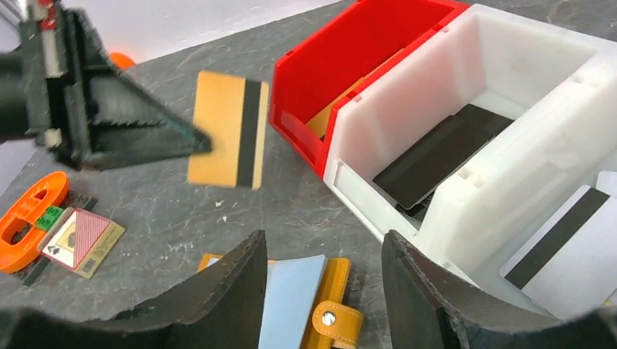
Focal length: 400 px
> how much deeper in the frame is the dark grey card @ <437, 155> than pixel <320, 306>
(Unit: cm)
6.5 centimetres.
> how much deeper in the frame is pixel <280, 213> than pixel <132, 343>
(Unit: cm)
32.8 centimetres.
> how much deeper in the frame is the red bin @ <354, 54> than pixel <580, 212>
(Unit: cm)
17.4 centimetres.
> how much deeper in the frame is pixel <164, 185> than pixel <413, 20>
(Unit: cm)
10.4 centimetres.
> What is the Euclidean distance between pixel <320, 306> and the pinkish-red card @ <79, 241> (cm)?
33.4 centimetres.
